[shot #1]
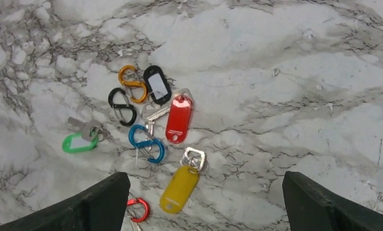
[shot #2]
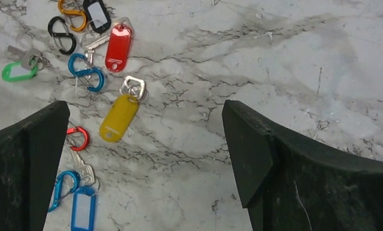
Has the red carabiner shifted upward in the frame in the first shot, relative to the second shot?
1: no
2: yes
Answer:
1: no
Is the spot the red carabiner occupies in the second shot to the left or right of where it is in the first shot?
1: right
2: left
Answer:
2: left
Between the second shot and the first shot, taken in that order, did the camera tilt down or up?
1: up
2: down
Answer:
1: up
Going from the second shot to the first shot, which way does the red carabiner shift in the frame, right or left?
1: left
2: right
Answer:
2: right
